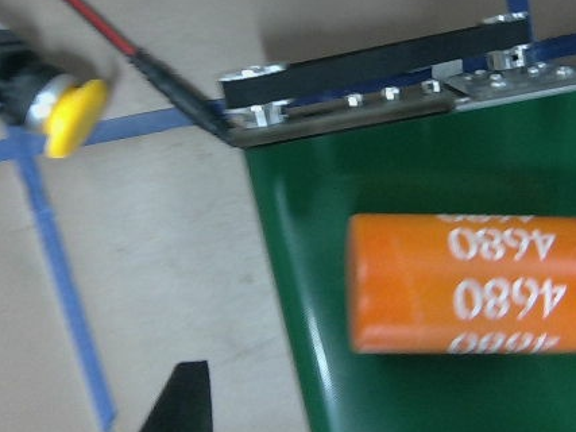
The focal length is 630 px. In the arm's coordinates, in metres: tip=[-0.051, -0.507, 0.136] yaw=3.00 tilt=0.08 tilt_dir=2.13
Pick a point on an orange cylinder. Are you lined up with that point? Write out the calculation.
Orange cylinder: at (439, 282)
Where the gripper would land: (381, 305)
Gap right in the picture: about 0.018 m
Gap up in the picture: about 0.007 m
Picture right, in the arm's axes = (cos(yaw), sin(yaw)) = (cos(3.00), sin(3.00)) = (-0.990, 0.141)
Picture up, in the arm's axes = (-sin(yaw), cos(yaw)) = (-0.141, -0.990)
Move = gap right * picture right + gap up * picture up = 0.018 * (-0.990, 0.141) + 0.007 * (-0.141, -0.990) = (-0.019, -0.004) m
Target = tip + move = (-0.051, -0.507) + (-0.019, -0.004) = (-0.070, -0.511) m
Distance to move = sqrt((-0.019)^2 + (-0.004)^2) = 0.019 m
Lined up (within 0.02 m)? 0.019 < 0.02, so yes
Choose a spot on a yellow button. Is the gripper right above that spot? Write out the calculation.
Yellow button: at (78, 110)
Where the gripper would land: (381, 305)
Gap right in the picture: about -0.117 m
Gap up in the picture: about 0.058 m
Picture right, in the arm's axes = (cos(yaw), sin(yaw)) = (cos(3.00), sin(3.00)) = (-0.990, 0.141)
Picture up, in the arm's axes = (-sin(yaw), cos(yaw)) = (-0.141, -0.990)
Move = gap right * picture right + gap up * picture up = -0.117 * (-0.990, 0.141) + 0.058 * (-0.141, -0.990) = (0.108, -0.074) m
Target = tip + move = (-0.051, -0.507) + (0.108, -0.074) = (0.057, -0.581) m
Distance to move = sqrt(0.108^2 + (-0.074)^2) = 0.131 m
Lined up (within 0.02 m)? 0.131 >= 0.02, so no
